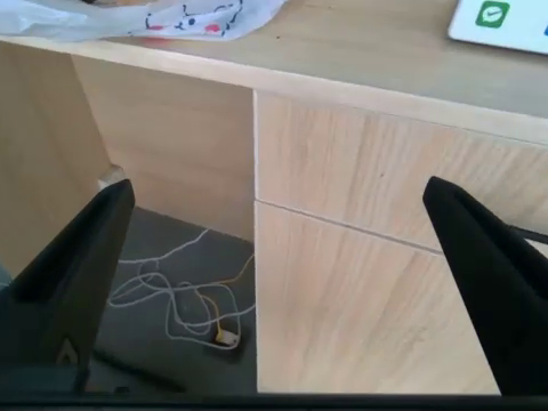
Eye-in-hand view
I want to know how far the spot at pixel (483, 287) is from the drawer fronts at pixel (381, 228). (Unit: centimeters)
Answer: 27.2
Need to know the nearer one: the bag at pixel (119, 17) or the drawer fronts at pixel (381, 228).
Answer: bag
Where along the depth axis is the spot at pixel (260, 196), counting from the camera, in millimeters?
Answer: 384
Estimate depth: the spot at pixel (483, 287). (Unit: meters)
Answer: 0.097
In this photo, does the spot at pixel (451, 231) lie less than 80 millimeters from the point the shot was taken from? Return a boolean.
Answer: False
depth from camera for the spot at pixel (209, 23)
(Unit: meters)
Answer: 0.292
